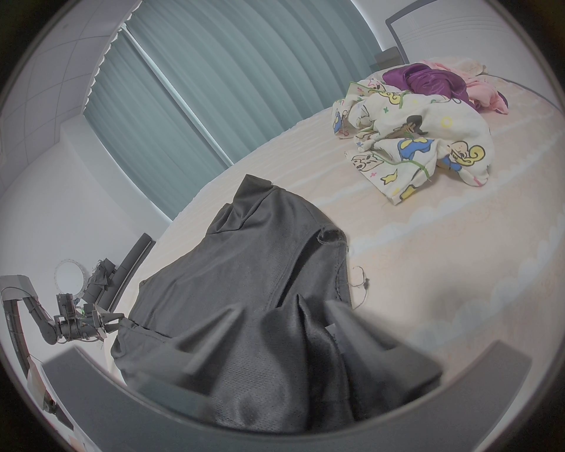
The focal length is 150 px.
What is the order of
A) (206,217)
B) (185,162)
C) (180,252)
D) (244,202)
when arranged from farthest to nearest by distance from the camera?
(185,162) → (206,217) → (180,252) → (244,202)

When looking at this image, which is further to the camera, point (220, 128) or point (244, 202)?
point (220, 128)

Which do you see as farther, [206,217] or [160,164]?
[160,164]

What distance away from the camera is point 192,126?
124.1cm

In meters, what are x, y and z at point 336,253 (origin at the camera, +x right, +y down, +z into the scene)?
(0.043, 0.022, 0.116)

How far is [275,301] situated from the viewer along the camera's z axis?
11.4 cm

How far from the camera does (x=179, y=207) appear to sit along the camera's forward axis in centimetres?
202.1

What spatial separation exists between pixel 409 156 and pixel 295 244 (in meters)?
0.132

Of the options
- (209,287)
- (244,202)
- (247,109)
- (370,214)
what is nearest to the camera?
(370,214)

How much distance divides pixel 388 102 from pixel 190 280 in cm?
37.7

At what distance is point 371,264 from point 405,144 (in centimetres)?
11.7

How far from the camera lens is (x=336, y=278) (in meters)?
0.103

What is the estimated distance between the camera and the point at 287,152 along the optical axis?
0.456 metres

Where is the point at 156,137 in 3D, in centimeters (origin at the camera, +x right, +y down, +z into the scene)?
(-145.8, -102.8, 129.0)

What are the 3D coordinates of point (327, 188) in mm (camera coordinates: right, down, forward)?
(59, -49, 192)

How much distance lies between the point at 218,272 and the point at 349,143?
31.0 centimetres

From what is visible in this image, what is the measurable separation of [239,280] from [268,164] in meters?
0.404

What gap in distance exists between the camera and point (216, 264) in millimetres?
201

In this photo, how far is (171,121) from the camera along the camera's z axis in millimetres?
1188

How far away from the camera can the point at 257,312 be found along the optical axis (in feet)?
0.380

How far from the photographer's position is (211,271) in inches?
7.70

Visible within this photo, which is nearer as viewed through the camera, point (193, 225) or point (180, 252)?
point (180, 252)

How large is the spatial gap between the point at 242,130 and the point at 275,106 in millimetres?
381
